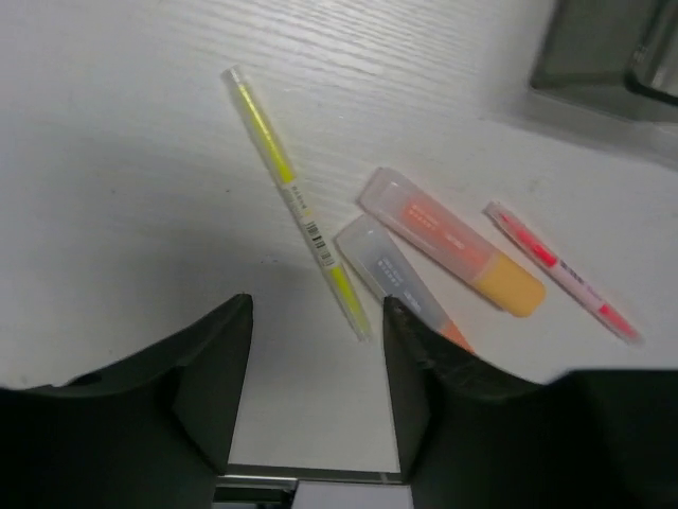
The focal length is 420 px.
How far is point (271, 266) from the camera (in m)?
0.213
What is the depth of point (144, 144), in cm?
18.3
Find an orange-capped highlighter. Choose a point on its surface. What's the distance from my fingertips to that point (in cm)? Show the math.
Where the fingertips would meet: pixel (315, 305), depth: about 14.9 cm
Orange-capped highlighter: pixel (392, 198), depth: about 19.9 cm
Forward = object depth - fingertip depth = 19.9 - 14.9 = 5.0 cm
Right of the fingertips: about 3.5 cm
Down from the fingertips: about -4.5 cm
Straight-line distance = sqrt(forward^2 + right^2 + down^2) = sqrt(5.0^2 + 3.5^2 + (-4.5)^2) = 7.6 cm
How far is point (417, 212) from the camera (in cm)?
20.1
